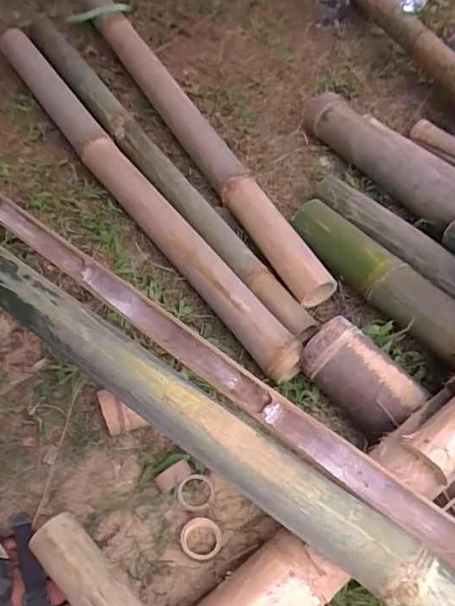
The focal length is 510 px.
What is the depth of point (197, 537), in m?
0.645
